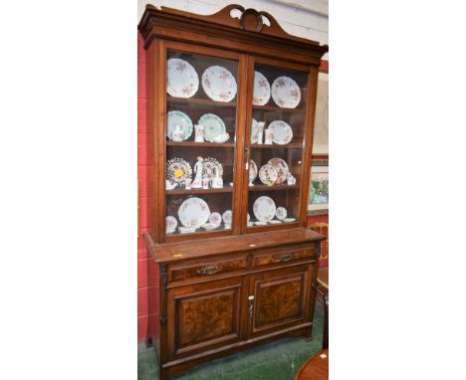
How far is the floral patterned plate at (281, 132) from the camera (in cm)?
238.5
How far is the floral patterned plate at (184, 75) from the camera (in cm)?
197.2
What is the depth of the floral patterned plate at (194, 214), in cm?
218.2
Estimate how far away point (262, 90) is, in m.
2.25
